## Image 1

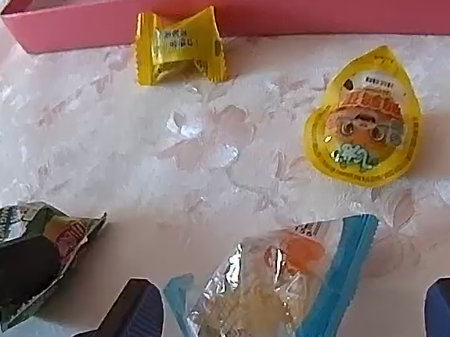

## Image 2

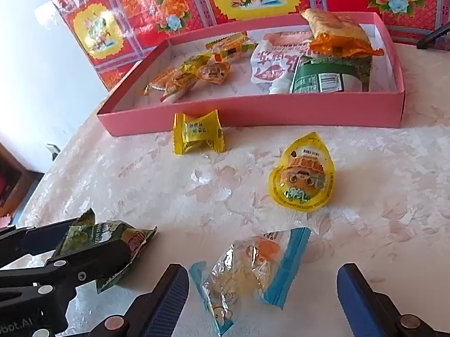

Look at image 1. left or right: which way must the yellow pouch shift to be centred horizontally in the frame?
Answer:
Left.
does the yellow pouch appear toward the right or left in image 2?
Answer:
Right.
